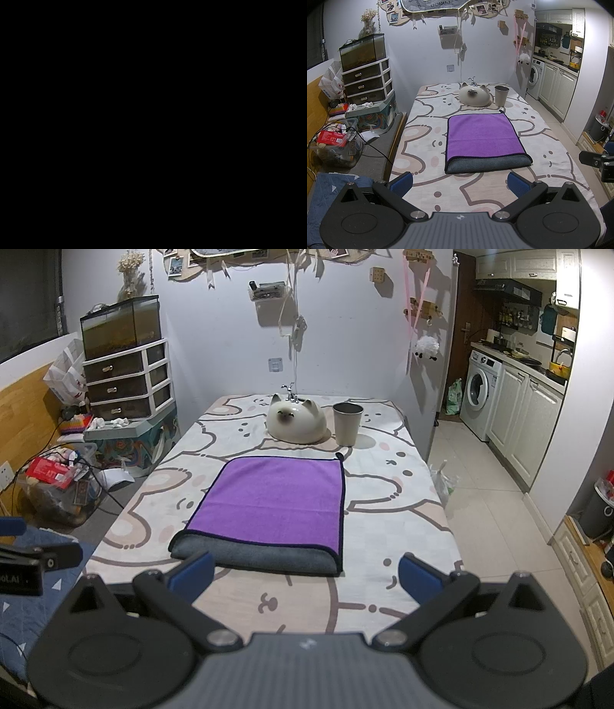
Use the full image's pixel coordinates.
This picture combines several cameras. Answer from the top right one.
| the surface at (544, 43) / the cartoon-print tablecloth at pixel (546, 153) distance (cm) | 324.4 |
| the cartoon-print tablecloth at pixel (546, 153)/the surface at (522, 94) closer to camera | cartoon-print tablecloth at pixel (546, 153) |
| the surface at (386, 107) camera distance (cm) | 89.9 |
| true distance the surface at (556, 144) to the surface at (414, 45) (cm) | 108.8 |
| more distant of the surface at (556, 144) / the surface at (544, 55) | surface at (544, 55) |
